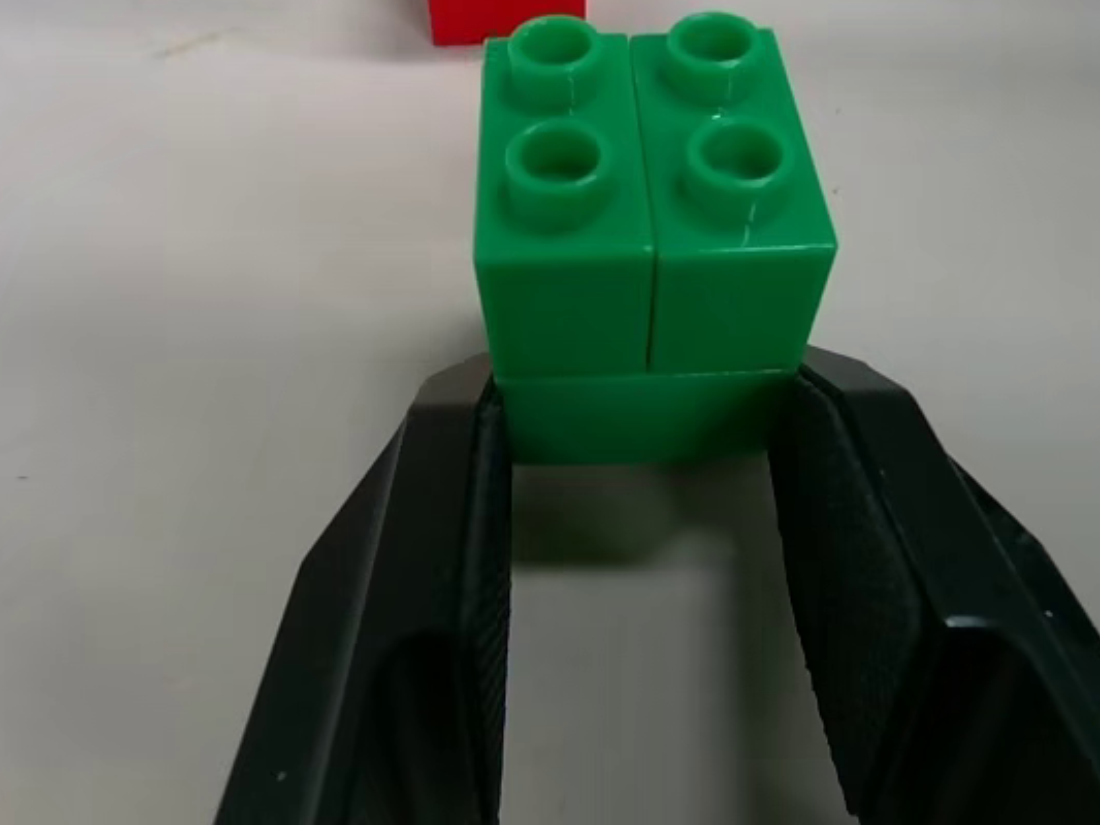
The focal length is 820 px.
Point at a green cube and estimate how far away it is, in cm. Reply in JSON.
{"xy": [642, 238], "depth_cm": 7.4}
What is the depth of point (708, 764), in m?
0.08
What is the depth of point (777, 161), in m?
0.08
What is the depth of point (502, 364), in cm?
8.6
